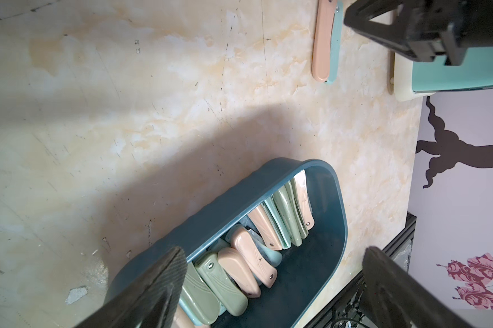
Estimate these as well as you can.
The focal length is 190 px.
To line the gripper up with the dark teal storage box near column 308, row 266, it needs to move 2 inches to the right.
To be aimed dead at the dark teal storage box, I should move in my camera view down.
Along where the gripper points, the separation between its tips and the dark teal storage box is 4 inches.
